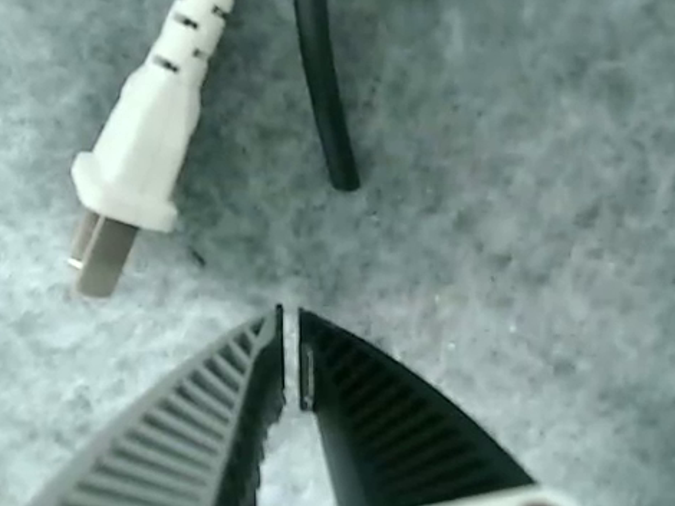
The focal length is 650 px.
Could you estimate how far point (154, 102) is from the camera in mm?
100

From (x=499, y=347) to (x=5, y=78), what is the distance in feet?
0.340

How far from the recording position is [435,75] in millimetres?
109

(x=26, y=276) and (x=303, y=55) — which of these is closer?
(x=303, y=55)

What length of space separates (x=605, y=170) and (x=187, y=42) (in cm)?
7.5

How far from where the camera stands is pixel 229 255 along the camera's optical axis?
125 mm

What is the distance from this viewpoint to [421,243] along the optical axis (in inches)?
4.79

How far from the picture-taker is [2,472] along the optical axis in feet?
0.490

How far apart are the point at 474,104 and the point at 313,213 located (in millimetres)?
35

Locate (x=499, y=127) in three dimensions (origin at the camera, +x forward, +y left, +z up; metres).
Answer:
(0.112, -0.028, 0.022)

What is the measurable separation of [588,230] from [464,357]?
3.5 centimetres

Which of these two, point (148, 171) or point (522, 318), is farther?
point (522, 318)

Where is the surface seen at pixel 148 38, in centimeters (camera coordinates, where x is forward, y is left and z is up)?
(11.0, 3.2, 3.6)

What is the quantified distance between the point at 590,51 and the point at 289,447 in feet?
0.324

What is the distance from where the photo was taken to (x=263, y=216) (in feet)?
0.399

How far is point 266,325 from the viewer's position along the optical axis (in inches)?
4.67

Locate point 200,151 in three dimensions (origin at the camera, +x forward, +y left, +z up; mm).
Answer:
(118, 25, 18)

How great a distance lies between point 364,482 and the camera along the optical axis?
87 mm

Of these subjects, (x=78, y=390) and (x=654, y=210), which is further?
(x=78, y=390)

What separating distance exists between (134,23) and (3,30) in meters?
0.022

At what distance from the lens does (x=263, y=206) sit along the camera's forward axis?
0.121 meters
